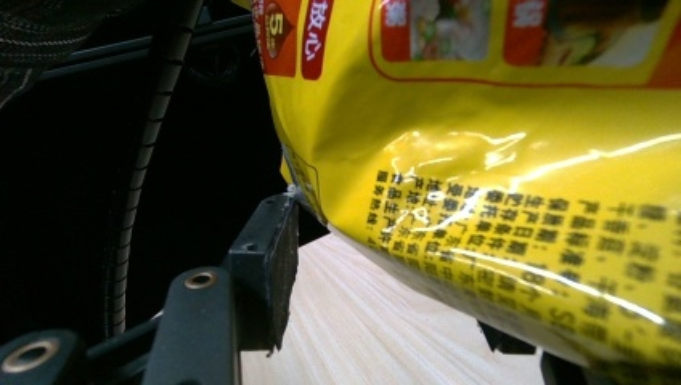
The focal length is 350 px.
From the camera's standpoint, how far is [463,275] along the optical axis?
2.45 inches

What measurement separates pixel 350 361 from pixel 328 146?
8.81 inches

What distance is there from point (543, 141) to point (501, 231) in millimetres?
17

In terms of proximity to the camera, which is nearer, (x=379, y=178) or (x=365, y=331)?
(x=379, y=178)

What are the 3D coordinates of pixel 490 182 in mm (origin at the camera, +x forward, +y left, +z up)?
(64, -28, 2)

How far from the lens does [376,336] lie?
0.905 ft

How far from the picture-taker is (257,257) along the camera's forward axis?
3.35 inches

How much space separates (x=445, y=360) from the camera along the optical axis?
23.9cm

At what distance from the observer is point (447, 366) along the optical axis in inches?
9.24

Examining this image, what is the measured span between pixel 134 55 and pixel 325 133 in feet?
2.478

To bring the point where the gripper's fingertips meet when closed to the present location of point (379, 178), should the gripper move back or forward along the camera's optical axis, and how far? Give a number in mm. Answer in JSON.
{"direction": "back", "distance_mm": 36}

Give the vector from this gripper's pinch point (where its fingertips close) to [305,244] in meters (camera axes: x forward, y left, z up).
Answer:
(0.363, 0.055, -0.065)

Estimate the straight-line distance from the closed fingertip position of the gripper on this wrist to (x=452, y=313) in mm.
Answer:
204

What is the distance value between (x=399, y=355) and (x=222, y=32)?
0.700 meters

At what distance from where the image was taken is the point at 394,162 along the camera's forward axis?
0.075 m

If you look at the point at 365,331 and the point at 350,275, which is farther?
the point at 350,275

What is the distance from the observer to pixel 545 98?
0.060 metres

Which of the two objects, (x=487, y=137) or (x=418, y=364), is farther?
(x=418, y=364)

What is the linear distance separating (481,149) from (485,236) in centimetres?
1.7

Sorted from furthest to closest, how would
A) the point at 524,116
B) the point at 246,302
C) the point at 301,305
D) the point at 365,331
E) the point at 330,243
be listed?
the point at 330,243 → the point at 301,305 → the point at 365,331 → the point at 246,302 → the point at 524,116

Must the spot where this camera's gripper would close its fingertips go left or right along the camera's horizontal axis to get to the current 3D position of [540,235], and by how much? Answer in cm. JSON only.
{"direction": "right", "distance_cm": 2.4}

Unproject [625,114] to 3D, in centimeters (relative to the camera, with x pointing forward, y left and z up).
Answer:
(5.4, -4.4, 1.2)

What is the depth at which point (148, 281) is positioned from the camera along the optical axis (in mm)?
823

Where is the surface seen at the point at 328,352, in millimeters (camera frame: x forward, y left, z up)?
(274, 9, -126)

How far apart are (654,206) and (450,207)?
1.16 inches

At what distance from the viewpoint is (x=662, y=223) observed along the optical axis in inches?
1.92

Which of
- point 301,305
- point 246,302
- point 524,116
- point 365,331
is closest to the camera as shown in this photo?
point 524,116
